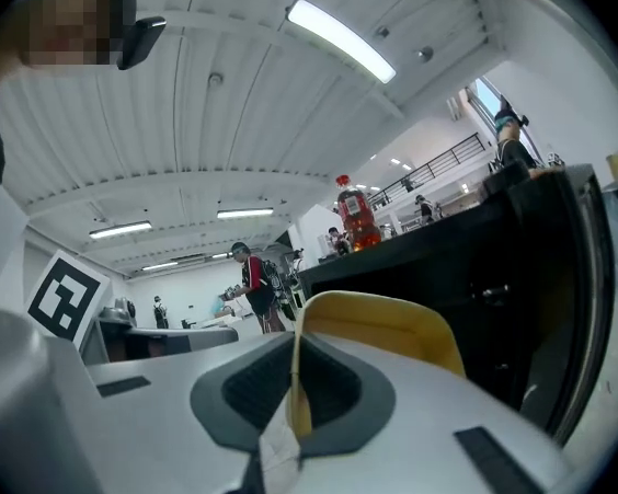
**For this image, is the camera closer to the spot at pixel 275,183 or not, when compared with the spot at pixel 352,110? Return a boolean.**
False

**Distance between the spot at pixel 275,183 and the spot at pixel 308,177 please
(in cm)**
Somewhere around 68 centimetres.

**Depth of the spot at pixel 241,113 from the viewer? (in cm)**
142 centimetres from the camera.

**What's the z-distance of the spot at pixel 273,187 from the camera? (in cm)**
About 314 centimetres.

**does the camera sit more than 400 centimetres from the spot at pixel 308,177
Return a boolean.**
False

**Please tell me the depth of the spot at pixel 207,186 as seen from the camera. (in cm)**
221 centimetres.

